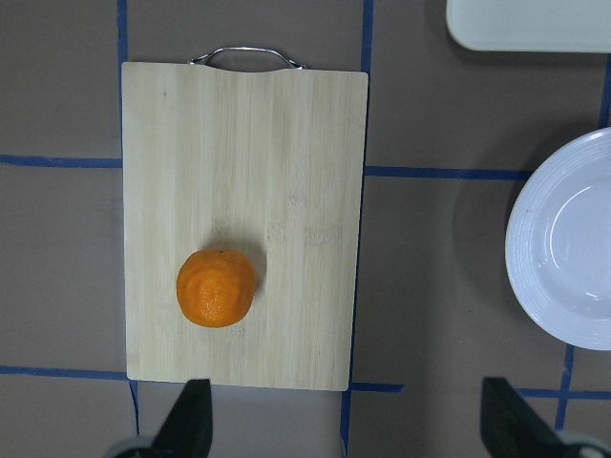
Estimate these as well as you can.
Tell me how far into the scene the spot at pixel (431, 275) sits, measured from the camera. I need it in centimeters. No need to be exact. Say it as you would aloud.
Forty-seven centimetres

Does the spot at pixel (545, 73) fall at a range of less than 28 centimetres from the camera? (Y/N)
N

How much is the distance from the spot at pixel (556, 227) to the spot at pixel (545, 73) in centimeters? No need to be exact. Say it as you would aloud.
Fifteen centimetres

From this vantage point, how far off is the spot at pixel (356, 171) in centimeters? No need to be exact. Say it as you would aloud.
Forty-five centimetres

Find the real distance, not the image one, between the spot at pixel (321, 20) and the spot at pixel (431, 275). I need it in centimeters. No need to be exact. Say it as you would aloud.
Twenty-eight centimetres

